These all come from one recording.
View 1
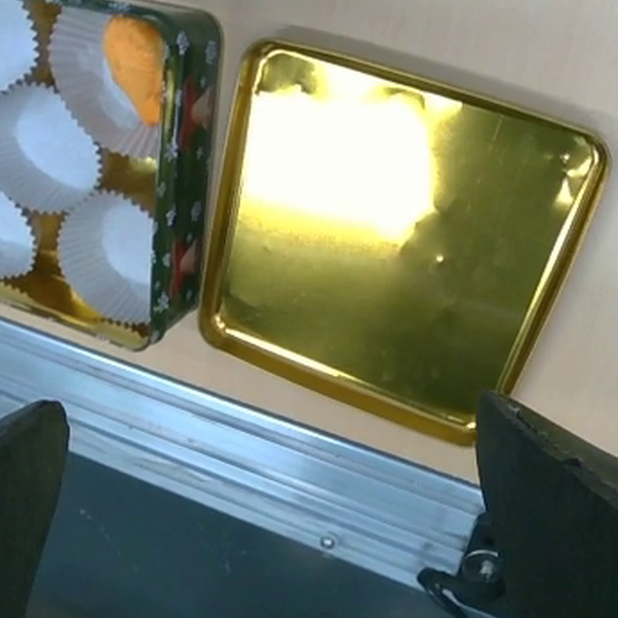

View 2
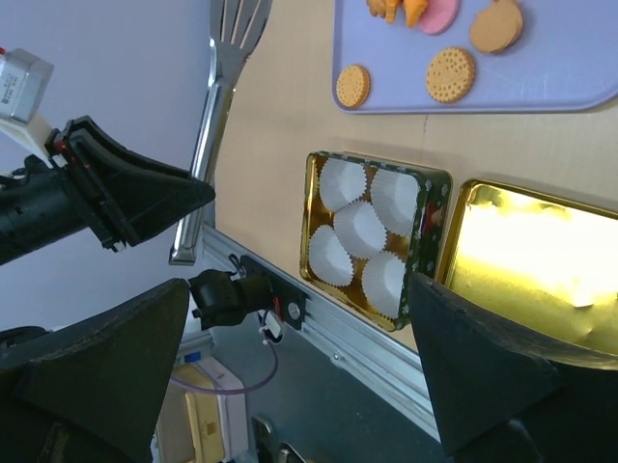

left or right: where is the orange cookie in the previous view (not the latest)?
Left.
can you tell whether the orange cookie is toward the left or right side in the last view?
Right.
